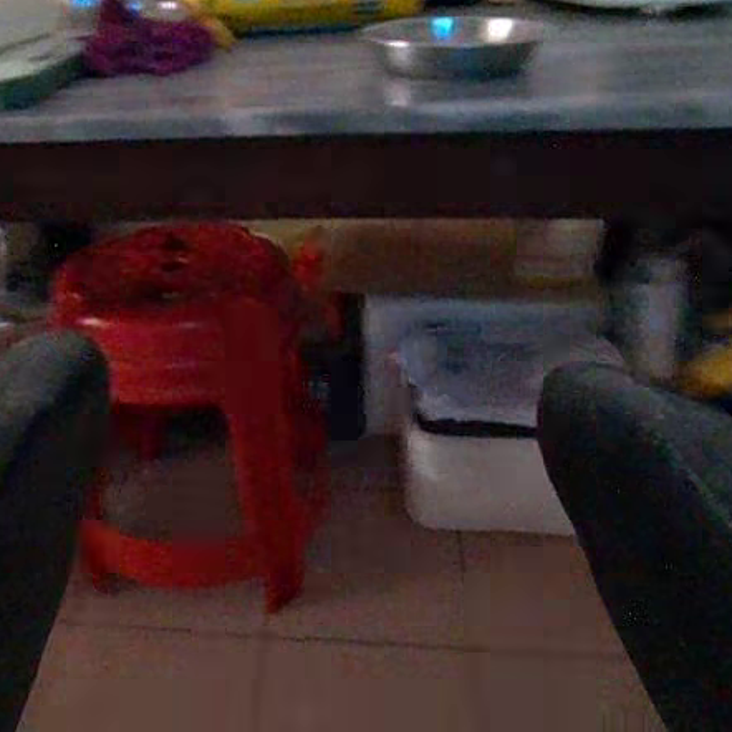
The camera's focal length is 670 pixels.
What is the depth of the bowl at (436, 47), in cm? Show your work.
True size ~ 12.5 cm
Endpoints: (375, 47), (535, 47)
Size in pixels = 535 - 375 = 160 px
Depth = focal length * true size / size in pixels = 670 * 12.5 / 160 = 52.3 cm
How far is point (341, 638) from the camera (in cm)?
90.1
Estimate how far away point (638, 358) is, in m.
0.97
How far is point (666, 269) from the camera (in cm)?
103.4
